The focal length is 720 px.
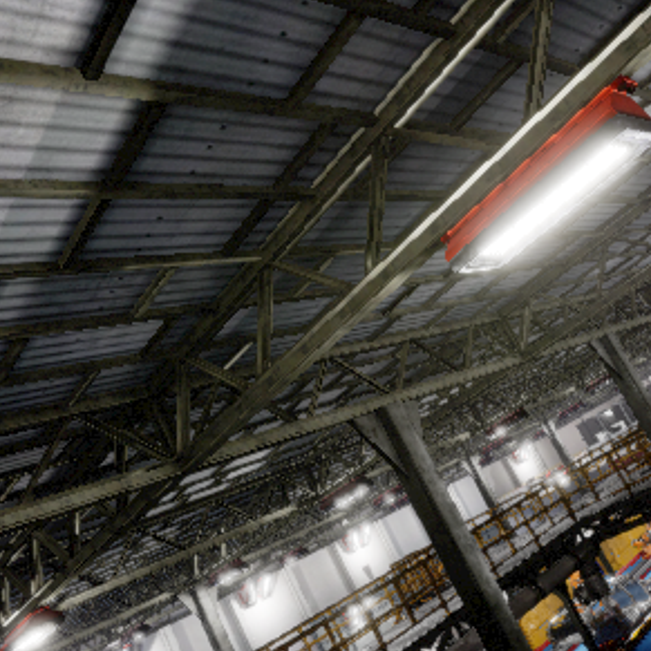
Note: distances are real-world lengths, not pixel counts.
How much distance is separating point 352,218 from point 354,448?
1400cm

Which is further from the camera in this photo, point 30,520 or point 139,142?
point 30,520

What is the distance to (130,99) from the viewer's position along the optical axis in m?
4.60

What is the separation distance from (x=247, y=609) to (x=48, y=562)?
28350 millimetres

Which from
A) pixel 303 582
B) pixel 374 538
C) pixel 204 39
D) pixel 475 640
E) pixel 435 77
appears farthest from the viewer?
pixel 374 538

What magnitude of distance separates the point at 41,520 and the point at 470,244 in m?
5.23

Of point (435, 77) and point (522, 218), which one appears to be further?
point (435, 77)

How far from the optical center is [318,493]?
18854mm

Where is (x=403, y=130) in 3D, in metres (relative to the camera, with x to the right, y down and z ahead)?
(0.65, -1.50, 5.57)

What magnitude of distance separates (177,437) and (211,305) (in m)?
1.83

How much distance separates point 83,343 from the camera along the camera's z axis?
730 cm

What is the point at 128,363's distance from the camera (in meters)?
8.01

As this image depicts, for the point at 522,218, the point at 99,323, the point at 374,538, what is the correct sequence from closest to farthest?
the point at 522,218, the point at 99,323, the point at 374,538

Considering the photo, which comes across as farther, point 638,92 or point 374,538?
point 374,538

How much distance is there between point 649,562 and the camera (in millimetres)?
27770

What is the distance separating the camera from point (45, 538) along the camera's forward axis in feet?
39.4

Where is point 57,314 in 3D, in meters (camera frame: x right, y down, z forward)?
(-2.19, -0.08, 6.57)

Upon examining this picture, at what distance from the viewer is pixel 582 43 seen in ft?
20.2

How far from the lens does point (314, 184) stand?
6402 mm

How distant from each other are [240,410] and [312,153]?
3032mm

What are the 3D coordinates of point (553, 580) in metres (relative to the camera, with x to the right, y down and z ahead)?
(5.73, 6.36, 16.89)

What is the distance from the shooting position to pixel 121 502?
9.94m

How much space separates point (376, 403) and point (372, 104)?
19.8 feet
